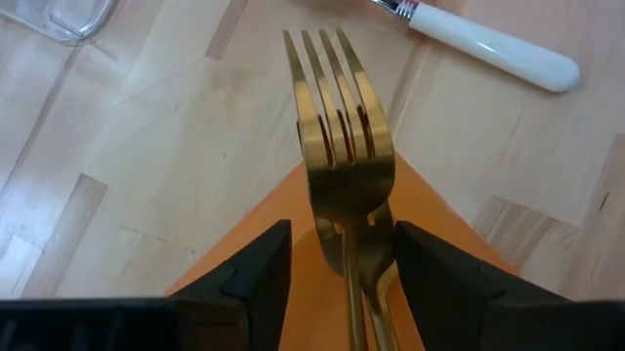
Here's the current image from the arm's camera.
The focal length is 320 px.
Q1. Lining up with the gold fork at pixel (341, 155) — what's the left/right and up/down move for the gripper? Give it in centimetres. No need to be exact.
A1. Roughly 0cm left and 3cm up.

